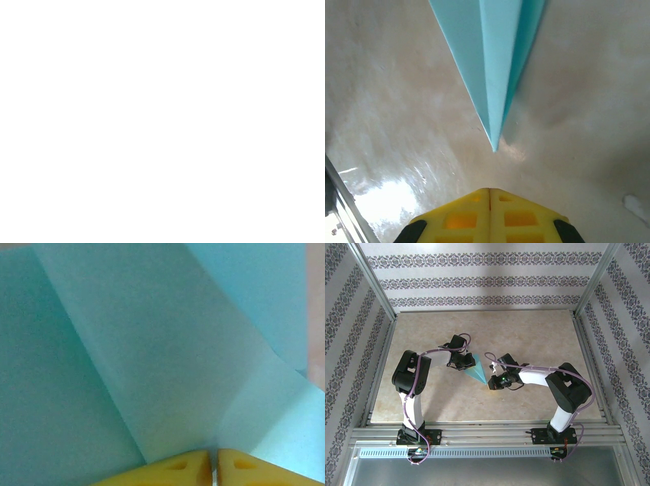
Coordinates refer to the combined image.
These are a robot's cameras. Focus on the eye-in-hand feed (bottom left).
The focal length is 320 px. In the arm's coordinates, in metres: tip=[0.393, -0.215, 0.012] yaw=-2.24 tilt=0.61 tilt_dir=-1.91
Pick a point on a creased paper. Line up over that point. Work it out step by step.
Creased paper: pixel (114, 353)
Going straight down, the gripper lands at: (208, 463)
Gap right in the image ≈ -0.025 m
Gap up in the image ≈ 0.039 m
Image right, in the arm's axes = (cos(yaw), sin(yaw)) = (cos(-2.24), sin(-2.24)) = (-0.620, -0.784)
Image up, in the arm's axes = (-sin(yaw), cos(yaw)) = (0.784, -0.620)
Move = gap right · image right + gap up · image up = -0.025 · (-0.620, -0.784) + 0.039 · (0.784, -0.620) = (0.046, -0.005) m
Target = tip + move = (0.393, -0.215) + (0.046, -0.005) = (0.439, -0.220) m
Length of the move = √(0.046² + (-0.005)²) = 0.046 m
Lined up before the move (within 0.02 m)? 0.046 ≥ 0.02, so no
